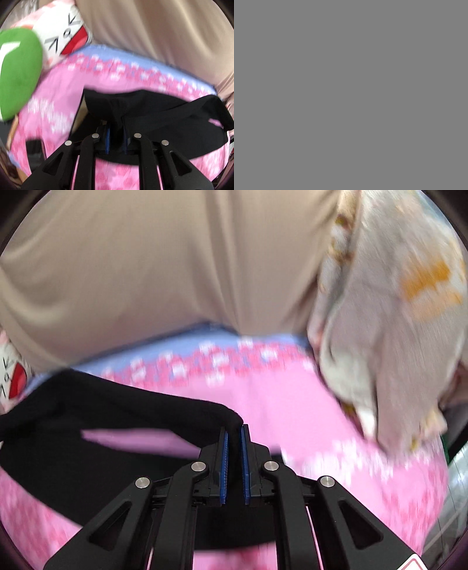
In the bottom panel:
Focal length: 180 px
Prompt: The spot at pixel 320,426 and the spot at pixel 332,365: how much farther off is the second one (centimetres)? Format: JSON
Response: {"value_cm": 7.4}

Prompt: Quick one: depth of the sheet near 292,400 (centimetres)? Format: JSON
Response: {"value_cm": 27.1}

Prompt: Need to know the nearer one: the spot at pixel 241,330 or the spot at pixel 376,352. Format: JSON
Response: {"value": "spot at pixel 376,352"}

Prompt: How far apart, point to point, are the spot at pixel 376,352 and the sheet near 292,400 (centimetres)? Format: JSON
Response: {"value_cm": 18.0}

